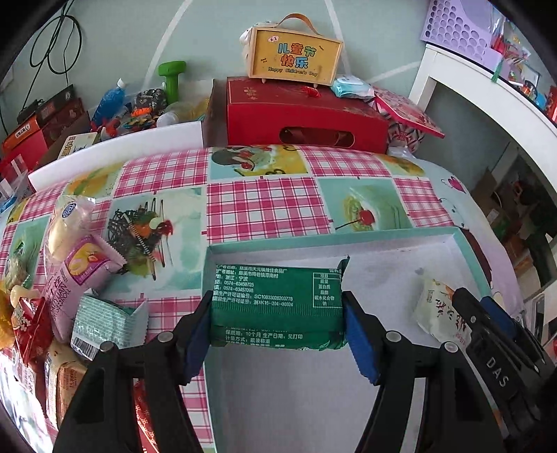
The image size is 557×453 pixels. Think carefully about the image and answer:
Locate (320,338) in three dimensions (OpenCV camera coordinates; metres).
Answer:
(0.021, 0.047, 0.094)

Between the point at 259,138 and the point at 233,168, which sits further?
the point at 259,138

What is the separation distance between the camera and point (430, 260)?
0.669ft

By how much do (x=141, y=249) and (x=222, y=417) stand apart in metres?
0.166

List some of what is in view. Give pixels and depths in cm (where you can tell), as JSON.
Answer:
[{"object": "green snack packet", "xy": [274, 296], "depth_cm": 10.1}, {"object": "checked tablecloth", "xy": [268, 206], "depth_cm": 22.2}, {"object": "shallow teal box", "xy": [467, 258]}]

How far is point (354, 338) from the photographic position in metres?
0.086

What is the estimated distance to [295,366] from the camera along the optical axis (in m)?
0.139

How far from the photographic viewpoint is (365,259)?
0.198 meters

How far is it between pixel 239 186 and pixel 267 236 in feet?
0.225

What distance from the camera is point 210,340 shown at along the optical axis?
94mm

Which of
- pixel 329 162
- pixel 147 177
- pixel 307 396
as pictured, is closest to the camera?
pixel 307 396

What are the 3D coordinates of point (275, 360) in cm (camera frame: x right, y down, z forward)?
(-0.1, 8.9, 14.0)

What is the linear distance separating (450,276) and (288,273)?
0.732ft

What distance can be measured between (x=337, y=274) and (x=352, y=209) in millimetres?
147

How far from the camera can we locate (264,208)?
8.68 inches

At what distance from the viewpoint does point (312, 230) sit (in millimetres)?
216

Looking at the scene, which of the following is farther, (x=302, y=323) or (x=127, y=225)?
(x=127, y=225)

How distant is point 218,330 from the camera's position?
9.3 centimetres
